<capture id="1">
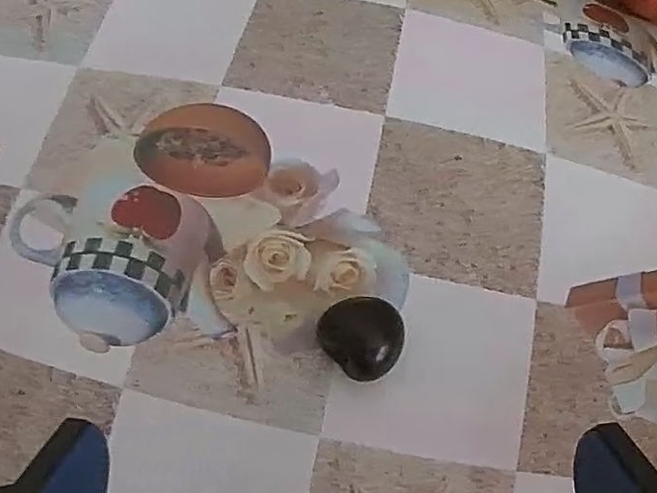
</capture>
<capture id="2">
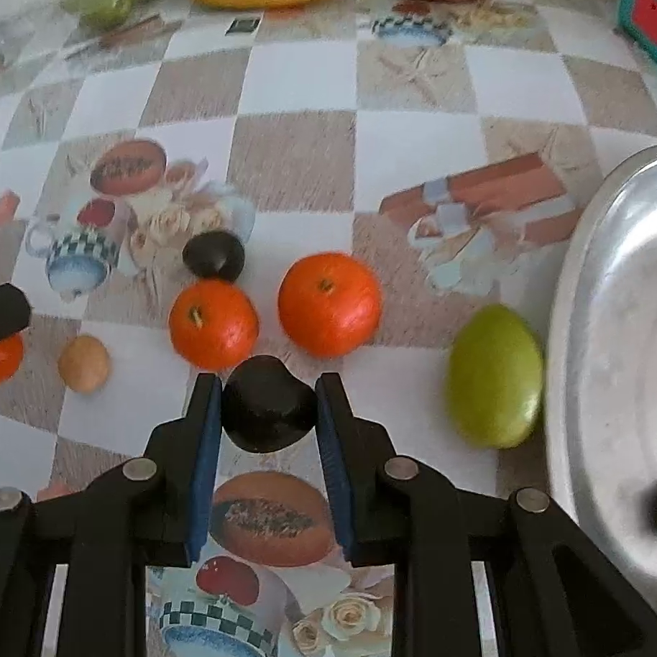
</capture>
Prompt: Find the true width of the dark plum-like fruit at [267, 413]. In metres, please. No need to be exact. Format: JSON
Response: {"answer_m": 0.03}

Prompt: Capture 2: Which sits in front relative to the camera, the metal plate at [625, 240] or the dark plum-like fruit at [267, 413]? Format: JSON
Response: {"answer": "dark plum-like fruit"}

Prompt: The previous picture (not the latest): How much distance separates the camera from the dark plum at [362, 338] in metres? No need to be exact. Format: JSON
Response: {"answer_m": 0.18}

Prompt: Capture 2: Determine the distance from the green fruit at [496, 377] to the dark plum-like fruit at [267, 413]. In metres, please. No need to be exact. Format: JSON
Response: {"answer_m": 0.08}

